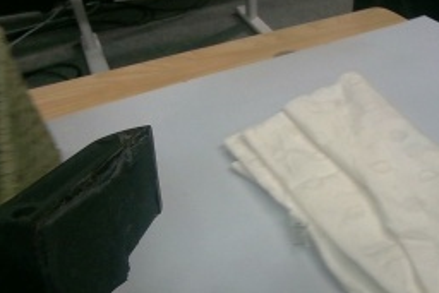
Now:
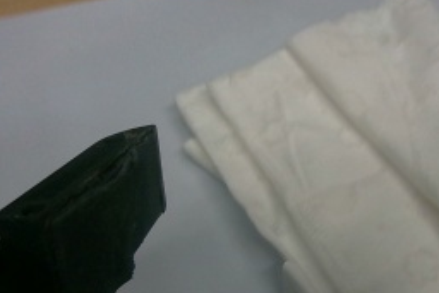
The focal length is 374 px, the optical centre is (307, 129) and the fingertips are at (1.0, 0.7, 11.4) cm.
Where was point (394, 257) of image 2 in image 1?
[342, 207]
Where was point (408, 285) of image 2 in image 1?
[350, 219]
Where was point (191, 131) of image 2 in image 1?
[234, 157]
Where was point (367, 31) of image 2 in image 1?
[328, 99]
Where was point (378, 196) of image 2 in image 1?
[334, 182]
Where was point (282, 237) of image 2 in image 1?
[288, 202]
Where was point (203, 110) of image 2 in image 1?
[240, 146]
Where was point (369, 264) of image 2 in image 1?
[330, 211]
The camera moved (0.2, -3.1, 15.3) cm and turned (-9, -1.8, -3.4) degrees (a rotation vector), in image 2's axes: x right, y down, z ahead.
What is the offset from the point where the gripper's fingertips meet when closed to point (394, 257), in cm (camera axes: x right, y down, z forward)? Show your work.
Match in image 1: (342, 207)
Lens distortion: small
Corrected for the turn = (342, 207) rotated by (9, 1.8, 3.4) degrees = (350, 150)
Shift in y = 150 − 257 = -107 px
Pixels from centre = 150 − 129 = 21 px
Depth = (focal length × move down − pixels from centre × move ahead) / shift = (374 × (-3.1) − 21 × 15.3) / (-107) = (-1159.4 − 321.3) / (-107) = -1480.7 / (-107) = 13.8 cm
Right of the camera = (x − centre x) × depth / focal length = (394 − 307) × 13.8 / 374 = 3.2 cm
Down from the camera = (y − centre y) × depth / focal length = (257 − 129) × 13.8 / 374 = 4.7 cm
Offset = (right, down, depth) − fingertips = (3.2, 4.7, 13.8) − (1.0, 0.7, 11.4) = (2.2, 4.0, 2.4) cm
If I closed now, would that point be between the fingertips? no
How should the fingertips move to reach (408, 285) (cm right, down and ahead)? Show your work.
Match in image 1: (350, 219)
Lens distortion: small
Corrected for the turn = (350, 219) rotated by (9, 1.8, 3.4) degrees = (357, 162)
Shift in y = 162 − 285 = -123 px
Pixels from centre = 162 − 129 = 33 px
Depth = (focal length × move down − pixels from centre × move ahead) / shift = (374 × (-3.1) − 33 × 15.3) / (-123) = (-1159.4 − 504.9) / (-123) = -1664.3 / (-123) = 13.5 cm
Right of the camera = (x − centre x) × depth / focal length = (408 − 307) × 13.5 / 374 = 3.6 cm
Down from the camera = (y − centre y) × depth / focal length = (285 − 129) × 13.5 / 374 = 5.6 cm
Offset = (right, down, depth) − fingertips = (3.6, 5.6, 13.5) − (1.0, 0.7, 11.4) = (2.6, 4.9, 2.1) cm
If I closed now, would that point be between the fingertips? no
